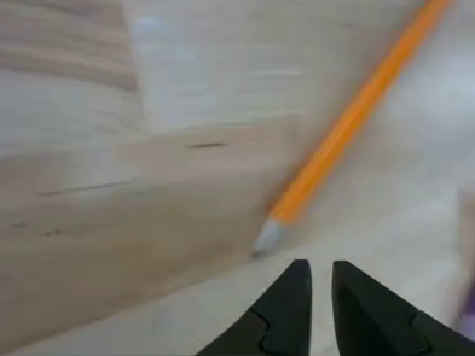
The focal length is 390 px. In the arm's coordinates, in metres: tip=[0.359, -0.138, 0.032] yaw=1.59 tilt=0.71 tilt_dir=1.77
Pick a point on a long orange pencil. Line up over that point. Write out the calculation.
Long orange pencil: pixel (312, 175)
Going straight down, the gripper lands at: (271, 254)
Error right in the image ≈ 0.016 m
Error up in the image ≈ 0.025 m
Image right, in the arm's axes = (cos(yaw), sin(yaw)) = (cos(1.59), sin(1.59)) = (-0.019, 1.000)
Image up, in the arm's axes = (-sin(yaw), cos(yaw)) = (-1.000, -0.019)
Move = error right · image right + error up · image up = 0.016 · (-0.019, 1.000) + 0.025 · (-1.000, -0.019) = (-0.025, 0.016) m
Goal = tip + move = (0.359, -0.138) + (-0.025, 0.016) = (0.334, -0.122) m
Length of the move = √((-0.025)² + 0.016²) = 0.030 m
Already lined up (within 0.02 m)? 0.030 ≥ 0.02, so no
